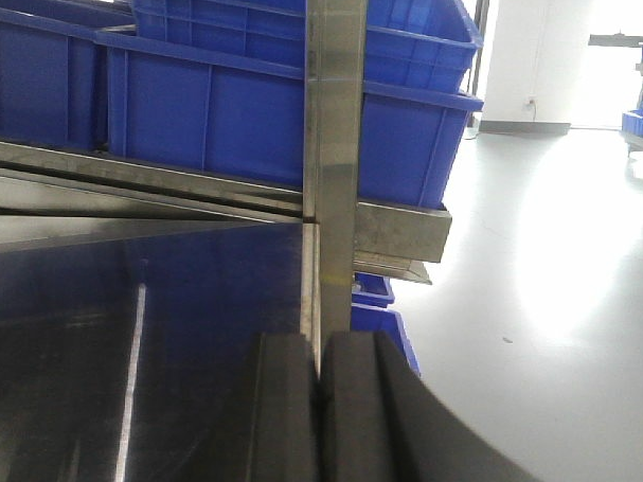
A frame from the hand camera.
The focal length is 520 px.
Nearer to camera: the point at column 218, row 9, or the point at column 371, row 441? the point at column 371, row 441
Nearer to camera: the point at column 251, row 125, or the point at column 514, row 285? the point at column 251, row 125
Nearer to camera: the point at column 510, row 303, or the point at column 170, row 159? the point at column 170, row 159
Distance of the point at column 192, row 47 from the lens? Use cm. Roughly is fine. ~60 cm
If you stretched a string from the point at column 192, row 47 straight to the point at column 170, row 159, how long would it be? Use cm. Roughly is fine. ~13 cm
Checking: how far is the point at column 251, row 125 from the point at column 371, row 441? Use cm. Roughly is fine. ~57 cm
